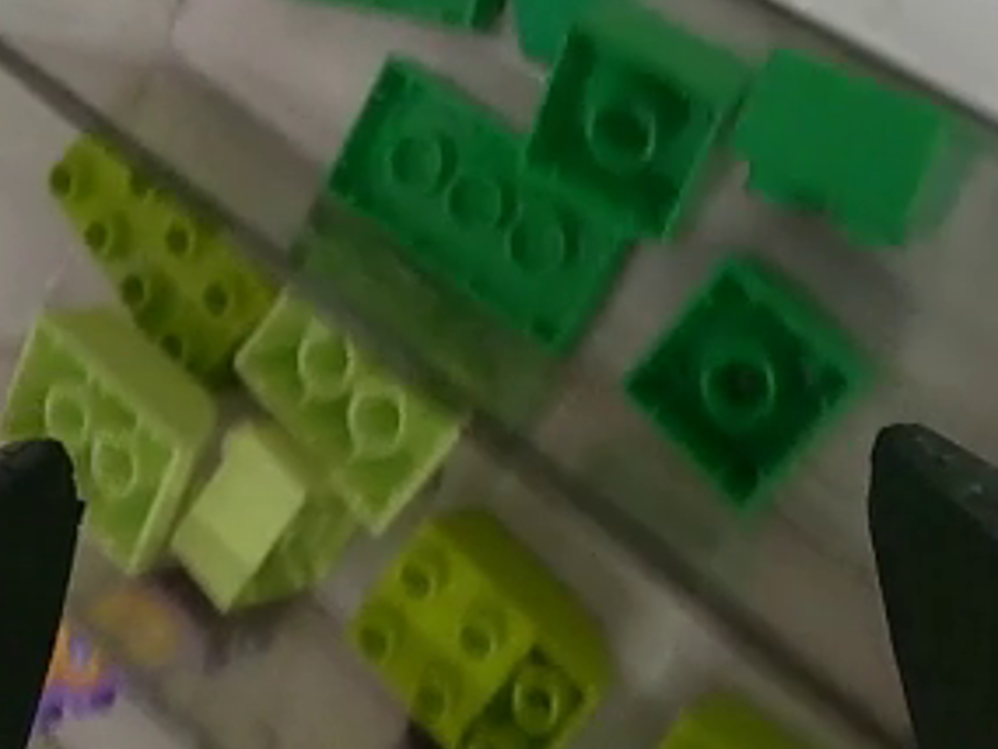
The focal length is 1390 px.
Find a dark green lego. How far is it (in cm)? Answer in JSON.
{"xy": [758, 369], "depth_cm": 23.4}
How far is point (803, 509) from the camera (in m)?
0.249
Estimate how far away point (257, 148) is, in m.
0.296
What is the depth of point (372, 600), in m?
0.267
